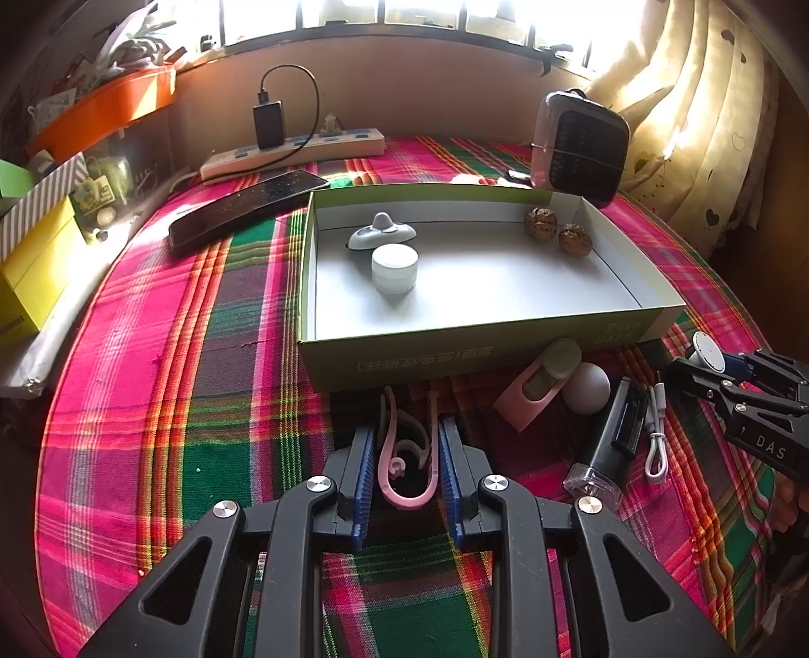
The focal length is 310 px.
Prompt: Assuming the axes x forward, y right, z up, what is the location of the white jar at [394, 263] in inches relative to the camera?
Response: (6.6, -0.2, 1.7)

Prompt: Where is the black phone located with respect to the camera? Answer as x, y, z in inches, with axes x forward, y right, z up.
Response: (9.9, -4.4, 5.5)

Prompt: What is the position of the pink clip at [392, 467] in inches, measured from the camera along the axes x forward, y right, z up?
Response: (4.3, -0.2, -1.8)

